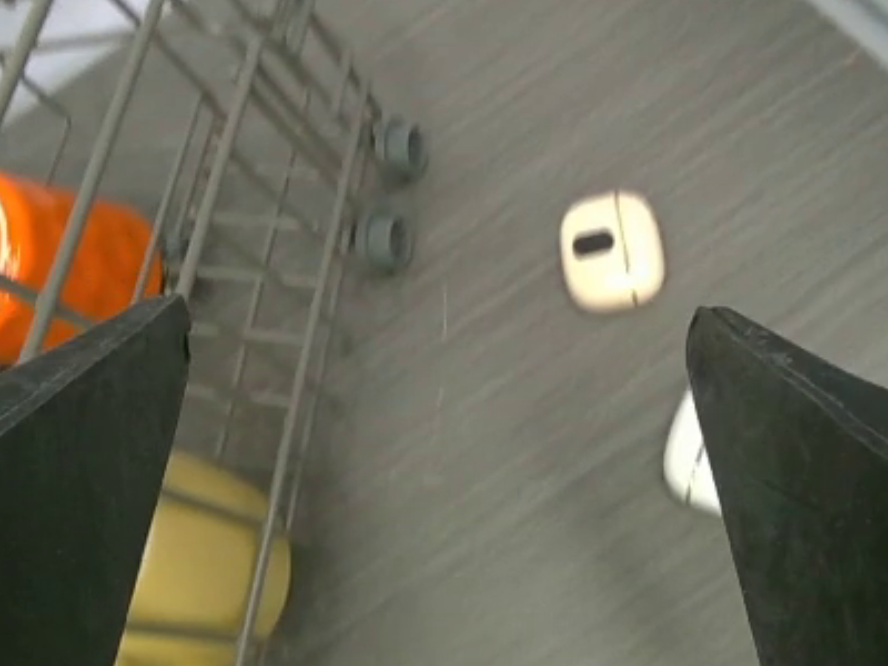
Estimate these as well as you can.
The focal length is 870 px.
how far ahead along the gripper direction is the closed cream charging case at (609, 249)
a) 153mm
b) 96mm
a) 153mm

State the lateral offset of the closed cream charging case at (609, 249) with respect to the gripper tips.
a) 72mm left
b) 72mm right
b) 72mm right

